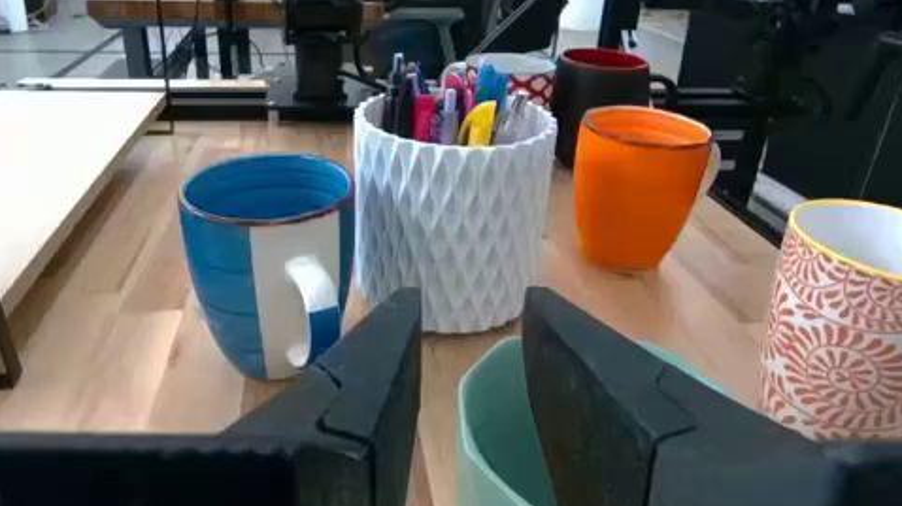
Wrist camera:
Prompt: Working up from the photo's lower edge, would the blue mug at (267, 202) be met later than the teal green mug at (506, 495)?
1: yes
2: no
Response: 1

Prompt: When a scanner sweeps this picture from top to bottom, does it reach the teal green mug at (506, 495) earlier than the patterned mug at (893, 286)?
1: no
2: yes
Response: 1

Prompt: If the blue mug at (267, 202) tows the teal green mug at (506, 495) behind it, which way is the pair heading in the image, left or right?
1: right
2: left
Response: 2

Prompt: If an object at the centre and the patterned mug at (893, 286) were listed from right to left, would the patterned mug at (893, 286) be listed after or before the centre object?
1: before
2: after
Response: 1

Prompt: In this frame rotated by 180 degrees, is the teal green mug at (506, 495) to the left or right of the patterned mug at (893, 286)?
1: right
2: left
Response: 1

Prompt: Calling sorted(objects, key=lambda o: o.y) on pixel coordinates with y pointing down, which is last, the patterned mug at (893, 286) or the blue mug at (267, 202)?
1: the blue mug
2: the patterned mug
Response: 2

